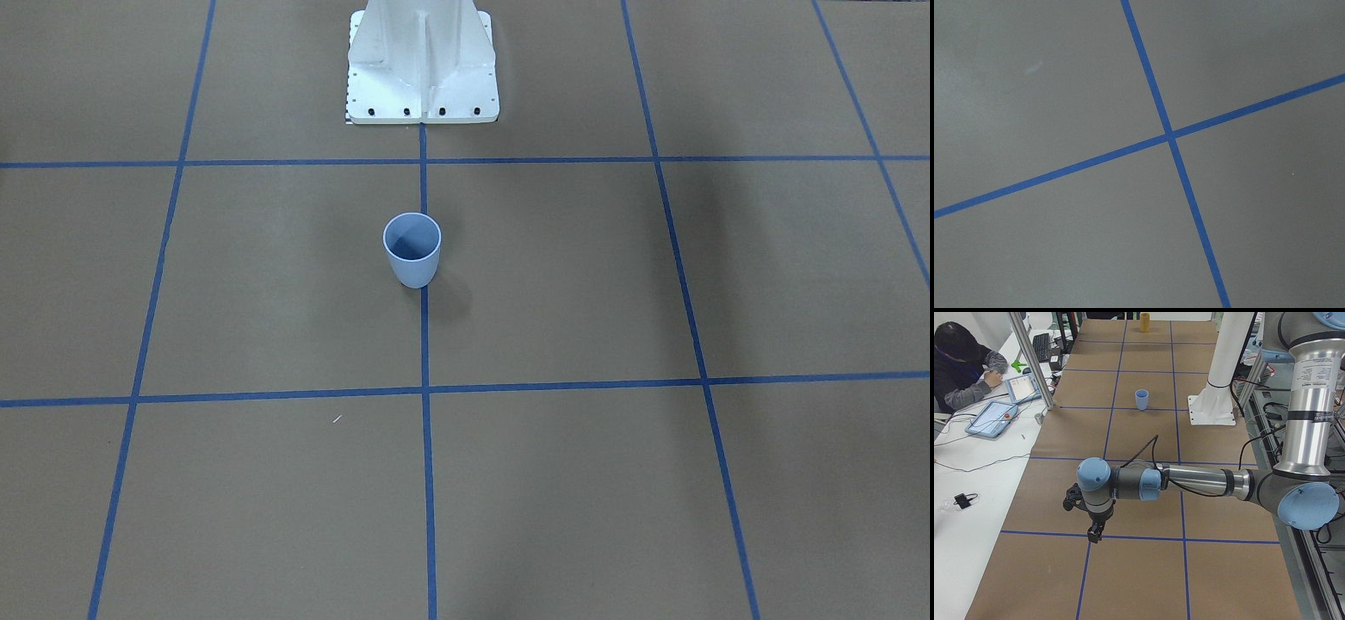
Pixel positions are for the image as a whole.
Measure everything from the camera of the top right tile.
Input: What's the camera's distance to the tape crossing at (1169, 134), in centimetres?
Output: About 38.3 cm
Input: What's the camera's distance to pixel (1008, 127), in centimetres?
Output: About 39.3 cm
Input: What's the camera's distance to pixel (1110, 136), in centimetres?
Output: About 38.7 cm
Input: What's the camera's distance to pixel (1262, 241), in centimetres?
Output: About 37.9 cm
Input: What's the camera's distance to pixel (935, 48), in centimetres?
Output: About 39.7 cm
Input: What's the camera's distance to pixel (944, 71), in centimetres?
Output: About 39.7 cm
